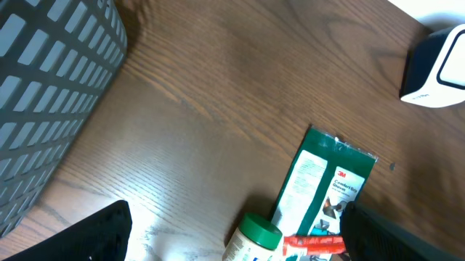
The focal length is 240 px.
Which way should the green pack slide to get closer to the centre of the photo, left or right? Answer: Left.
Suppose someone pokes the green pack so it slides left in the picture; does it go toward the centre or away from the centre of the frame? Answer: Toward the centre.
